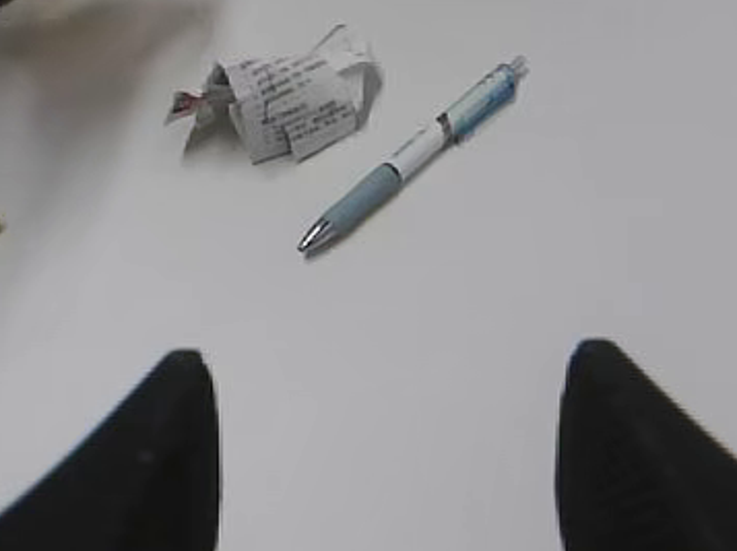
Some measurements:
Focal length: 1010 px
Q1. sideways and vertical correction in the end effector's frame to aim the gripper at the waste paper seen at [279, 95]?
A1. 4.1 centimeters to the left; 5.6 centimeters down

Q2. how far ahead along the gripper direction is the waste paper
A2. 30.0 centimeters

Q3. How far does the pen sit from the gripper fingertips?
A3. 31.0 centimeters

